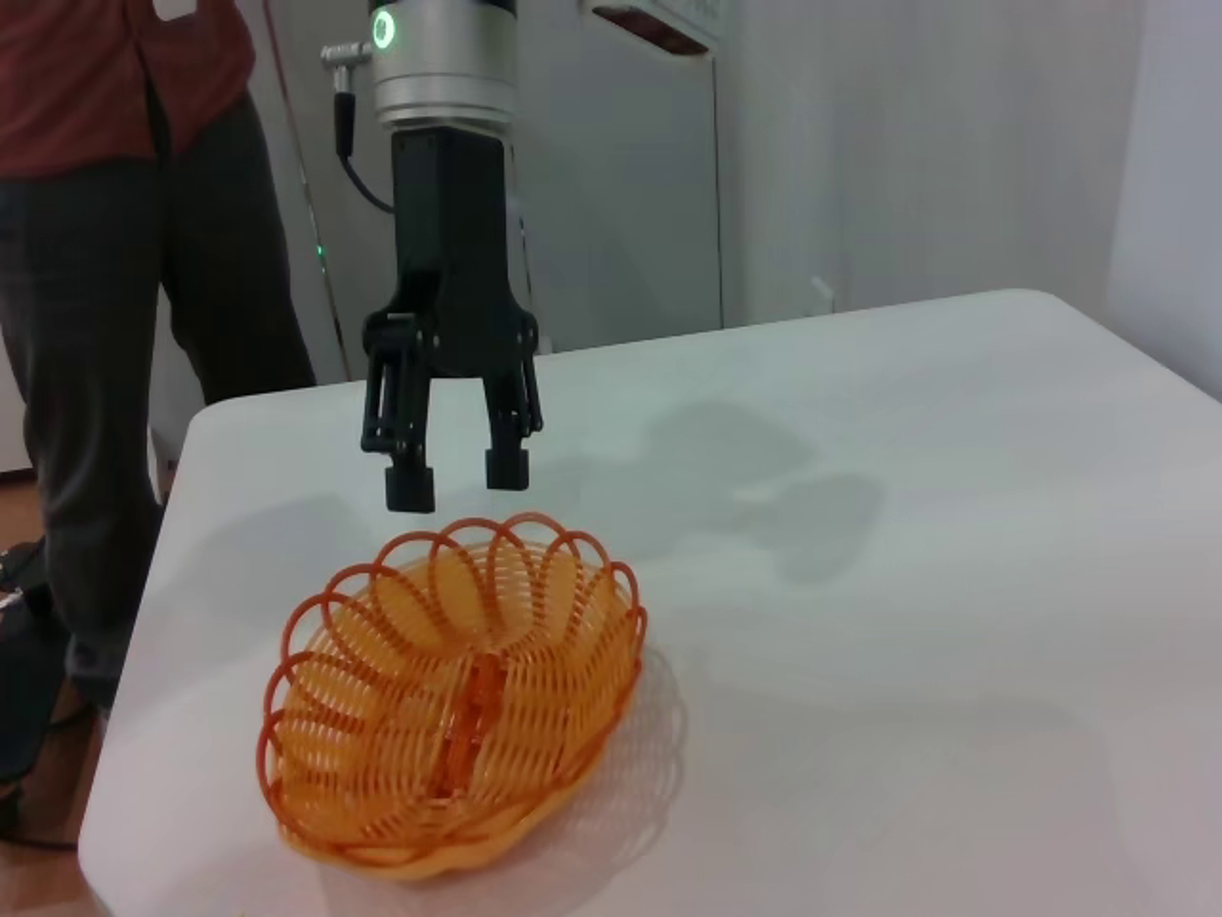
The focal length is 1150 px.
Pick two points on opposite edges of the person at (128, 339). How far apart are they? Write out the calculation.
Actual size ≈ 32.0 cm
Endpoints: (10, 361), (293, 309)
Apparent size = √((293 - 10)² + (361 - 309)²) = 288 px
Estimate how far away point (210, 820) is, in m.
0.44
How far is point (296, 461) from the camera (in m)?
0.68
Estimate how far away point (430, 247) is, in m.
0.44
